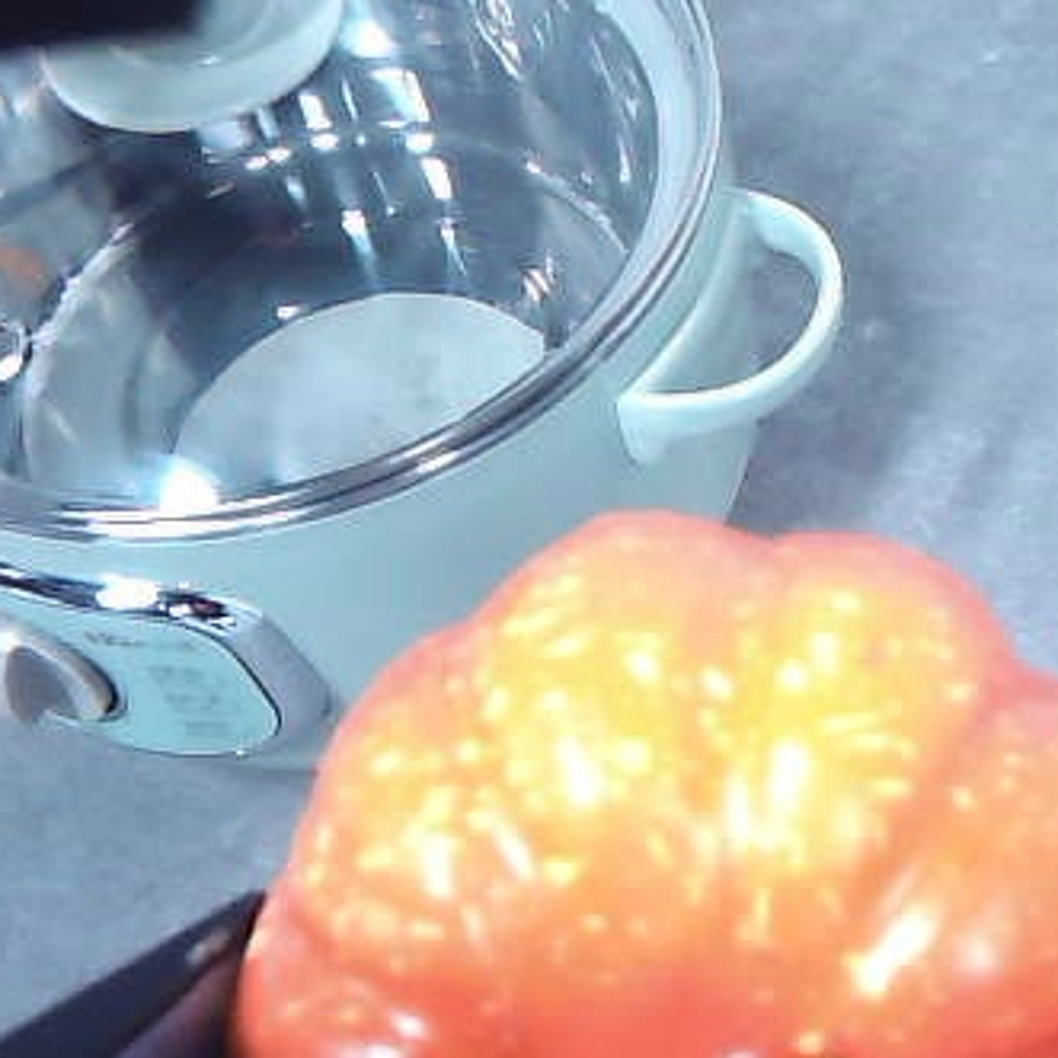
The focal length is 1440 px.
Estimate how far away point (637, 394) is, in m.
0.336
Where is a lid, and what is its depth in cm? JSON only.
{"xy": [81, 292], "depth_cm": 45.2}
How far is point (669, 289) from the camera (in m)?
0.338
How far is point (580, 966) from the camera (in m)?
0.095
